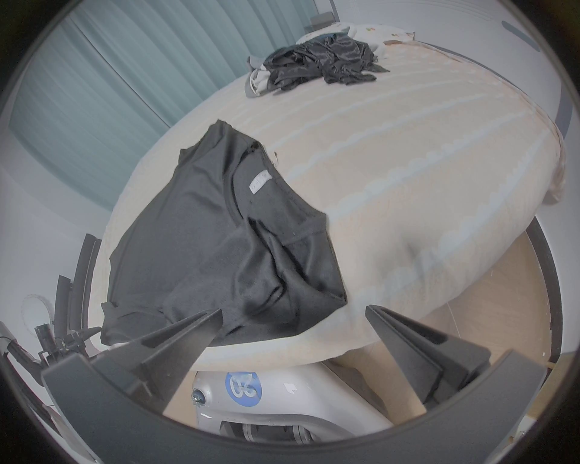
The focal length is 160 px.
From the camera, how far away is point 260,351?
0.12m

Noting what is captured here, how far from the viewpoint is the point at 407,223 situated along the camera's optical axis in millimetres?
113

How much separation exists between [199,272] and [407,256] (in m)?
0.21

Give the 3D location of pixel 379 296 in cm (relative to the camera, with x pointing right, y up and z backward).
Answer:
(6.9, -5.0, -10.5)

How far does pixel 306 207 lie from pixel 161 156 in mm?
783

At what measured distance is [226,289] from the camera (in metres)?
0.15

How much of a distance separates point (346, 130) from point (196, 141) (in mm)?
428

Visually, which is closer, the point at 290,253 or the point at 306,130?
the point at 290,253

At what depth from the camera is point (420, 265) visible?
0.10 m

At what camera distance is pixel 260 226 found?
16.3cm

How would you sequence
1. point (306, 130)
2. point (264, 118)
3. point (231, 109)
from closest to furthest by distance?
point (306, 130) → point (264, 118) → point (231, 109)

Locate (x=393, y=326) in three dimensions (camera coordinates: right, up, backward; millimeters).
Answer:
(51, -46, -60)

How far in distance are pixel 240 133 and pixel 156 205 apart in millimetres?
263

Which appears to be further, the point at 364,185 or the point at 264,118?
the point at 264,118

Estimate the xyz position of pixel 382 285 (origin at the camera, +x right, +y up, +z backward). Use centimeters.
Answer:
(7.2, -4.1, -10.6)

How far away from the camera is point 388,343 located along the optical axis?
6.1 centimetres

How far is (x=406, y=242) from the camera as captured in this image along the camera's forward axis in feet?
0.36

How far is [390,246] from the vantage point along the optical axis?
113mm

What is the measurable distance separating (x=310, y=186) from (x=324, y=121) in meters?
0.13

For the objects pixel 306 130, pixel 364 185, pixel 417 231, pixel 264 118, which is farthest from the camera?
pixel 264 118

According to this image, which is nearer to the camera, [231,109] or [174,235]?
[174,235]

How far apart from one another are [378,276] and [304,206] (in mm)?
92

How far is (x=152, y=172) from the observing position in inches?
19.61
